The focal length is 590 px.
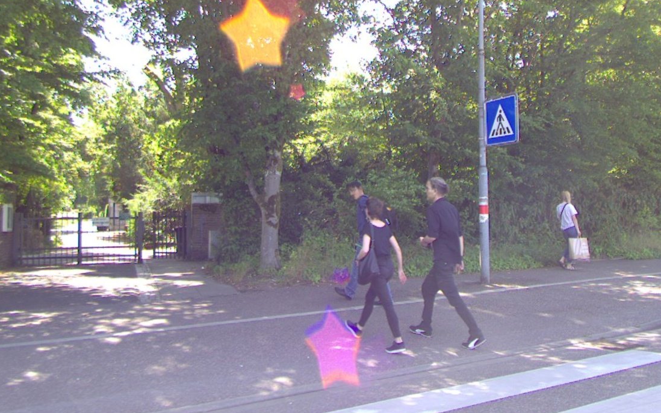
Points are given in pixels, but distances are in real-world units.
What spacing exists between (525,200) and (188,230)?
906 cm

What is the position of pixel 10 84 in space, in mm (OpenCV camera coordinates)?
(-5151, -1888, 9357)

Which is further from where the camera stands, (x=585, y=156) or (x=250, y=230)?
(x=585, y=156)

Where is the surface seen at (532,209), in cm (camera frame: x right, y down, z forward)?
(541, 7, 1603)

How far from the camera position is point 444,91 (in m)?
12.8

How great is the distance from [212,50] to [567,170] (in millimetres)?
9660

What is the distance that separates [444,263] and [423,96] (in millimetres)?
8677

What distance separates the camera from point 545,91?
1564cm

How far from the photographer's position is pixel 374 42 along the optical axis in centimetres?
905

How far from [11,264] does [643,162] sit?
1762 cm

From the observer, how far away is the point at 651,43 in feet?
52.9

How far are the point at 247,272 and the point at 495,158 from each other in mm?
6671

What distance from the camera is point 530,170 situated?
15083 millimetres

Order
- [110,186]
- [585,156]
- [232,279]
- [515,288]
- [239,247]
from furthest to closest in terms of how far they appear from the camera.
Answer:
[110,186], [585,156], [239,247], [232,279], [515,288]

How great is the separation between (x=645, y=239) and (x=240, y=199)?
35.9 feet

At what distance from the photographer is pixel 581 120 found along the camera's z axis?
15686 millimetres

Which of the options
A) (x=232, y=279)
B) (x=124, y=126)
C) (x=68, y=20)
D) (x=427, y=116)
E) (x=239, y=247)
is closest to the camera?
(x=68, y=20)

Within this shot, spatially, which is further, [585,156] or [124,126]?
[124,126]

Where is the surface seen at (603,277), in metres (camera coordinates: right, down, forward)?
(4.91, 1.22, 10.87)

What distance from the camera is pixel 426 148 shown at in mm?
13630

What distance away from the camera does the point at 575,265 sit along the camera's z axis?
1227 cm

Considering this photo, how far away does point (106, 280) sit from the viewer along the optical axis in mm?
10145

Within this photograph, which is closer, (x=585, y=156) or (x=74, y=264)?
(x=74, y=264)
